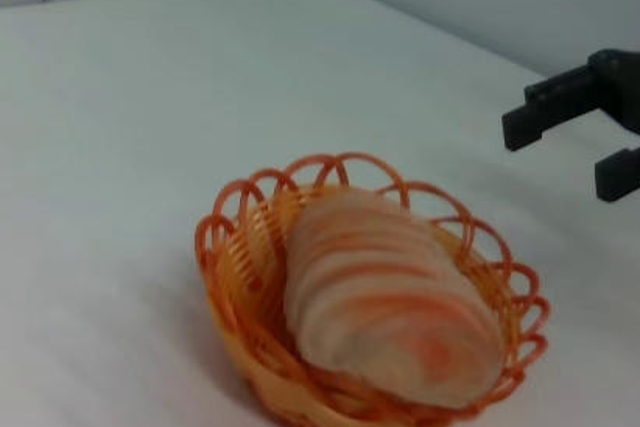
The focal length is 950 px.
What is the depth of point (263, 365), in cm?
31.8
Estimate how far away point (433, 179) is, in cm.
56.1
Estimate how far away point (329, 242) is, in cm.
33.1
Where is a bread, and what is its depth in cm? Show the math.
Location: (383, 312)
Edge pixels: (289, 258), (500, 338)
Span in the image = sqrt((500 - 289)^2 + (338 - 258)^2) = 226 px
True span: about 7.4 cm
Distance from the camera = focal length * true span / span in the image = 950 * 7.4 / 226 = 31.1 cm
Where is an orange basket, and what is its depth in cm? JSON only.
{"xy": [330, 409], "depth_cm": 30.7}
